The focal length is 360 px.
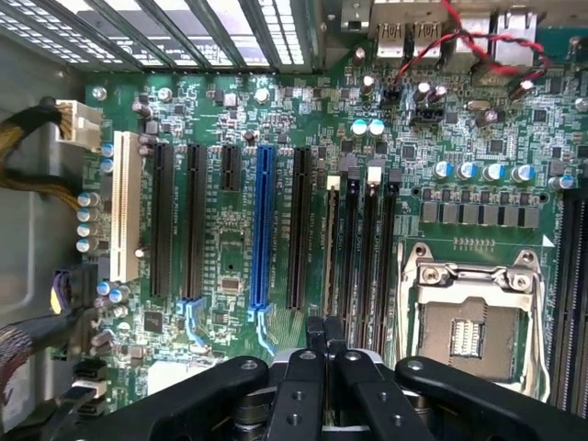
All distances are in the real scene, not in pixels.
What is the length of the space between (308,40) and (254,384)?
0.474 ft

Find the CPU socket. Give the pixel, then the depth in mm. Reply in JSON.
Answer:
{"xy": [469, 322], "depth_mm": 196}

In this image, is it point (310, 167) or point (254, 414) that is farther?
point (310, 167)

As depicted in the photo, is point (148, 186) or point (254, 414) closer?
point (254, 414)

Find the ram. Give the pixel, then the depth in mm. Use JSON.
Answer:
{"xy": [329, 249], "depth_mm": 201}

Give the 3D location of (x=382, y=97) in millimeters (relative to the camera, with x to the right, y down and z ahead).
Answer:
(46, -66, 187)

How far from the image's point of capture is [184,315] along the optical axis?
0.713 ft

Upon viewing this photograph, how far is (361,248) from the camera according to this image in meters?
0.200

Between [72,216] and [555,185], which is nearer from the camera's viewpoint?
[555,185]

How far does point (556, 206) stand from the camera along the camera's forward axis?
0.190 meters

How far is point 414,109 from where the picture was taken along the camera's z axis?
18.7 cm

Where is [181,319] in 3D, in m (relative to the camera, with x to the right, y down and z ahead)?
(-0.067, 0.057, 0.218)

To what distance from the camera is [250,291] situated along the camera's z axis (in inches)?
8.28

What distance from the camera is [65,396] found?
21.0cm

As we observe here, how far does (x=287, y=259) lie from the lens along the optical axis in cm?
20.8

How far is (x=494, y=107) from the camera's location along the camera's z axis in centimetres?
19.2

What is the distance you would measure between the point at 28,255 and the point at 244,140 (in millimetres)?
134

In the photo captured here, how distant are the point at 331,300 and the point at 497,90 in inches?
5.71

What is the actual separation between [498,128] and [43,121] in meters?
0.227
